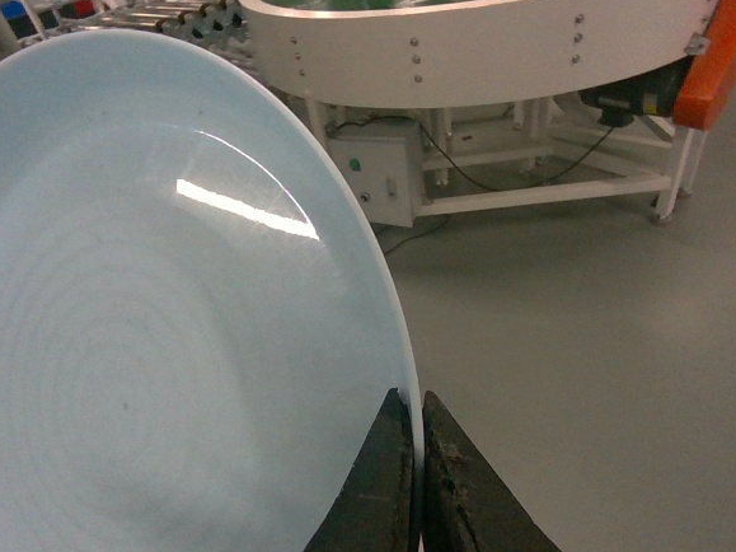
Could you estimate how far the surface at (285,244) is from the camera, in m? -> about 0.114 m
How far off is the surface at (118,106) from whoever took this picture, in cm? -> about 13.1 cm
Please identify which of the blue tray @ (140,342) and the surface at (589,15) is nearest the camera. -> the blue tray @ (140,342)
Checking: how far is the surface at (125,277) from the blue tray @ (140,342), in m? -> about 0.018 m
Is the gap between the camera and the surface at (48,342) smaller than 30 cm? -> yes
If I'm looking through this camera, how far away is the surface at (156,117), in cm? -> about 12.9 cm
